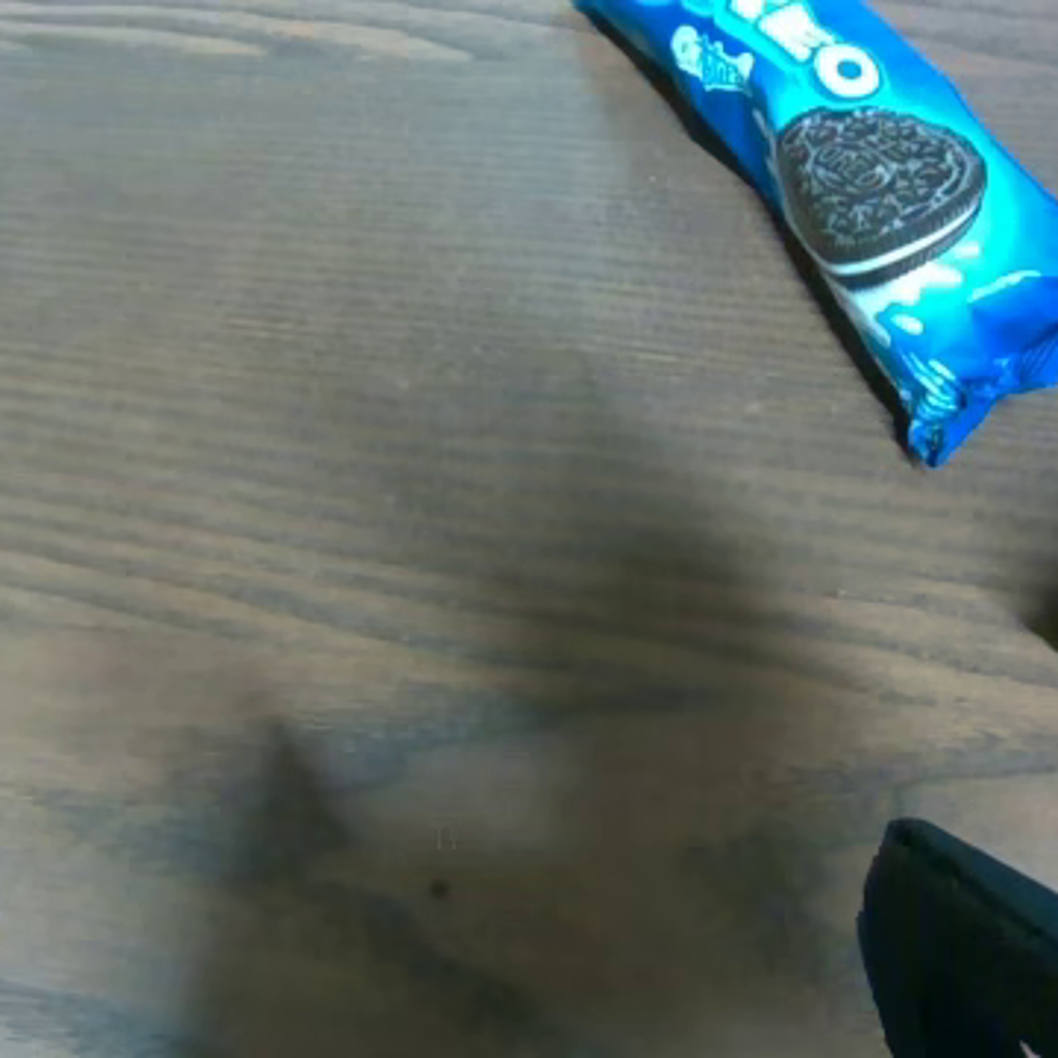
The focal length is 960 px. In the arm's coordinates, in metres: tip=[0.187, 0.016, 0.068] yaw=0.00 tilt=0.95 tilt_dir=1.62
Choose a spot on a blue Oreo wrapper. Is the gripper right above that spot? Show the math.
Blue Oreo wrapper: at (980, 289)
Going straight down, the gripper lands at: (436, 941)
Error right in the image ≈ 0.106 m
Error up in the image ≈ 0.112 m
Image right, in the arm's axes = (cos(yaw), sin(yaw)) = (cos(0.00), sin(0.00)) = (1.000, 0.000)
Image up, in the arm's axes = (-sin(yaw), cos(yaw)) = (0.000, 1.000)
Move = error right × image right + error up × image up = 0.106 × (1.000, 0.000) + 0.112 × (0.000, 1.000) = (0.106, 0.112) m
Target = tip + move = (0.187, 0.016) + (0.106, 0.112) = (0.293, 0.128) m
Length of the move = √(0.106² + 0.112²) = 0.154 m
Lined up (within 0.02 m)? 0.154 ≥ 0.02, so no
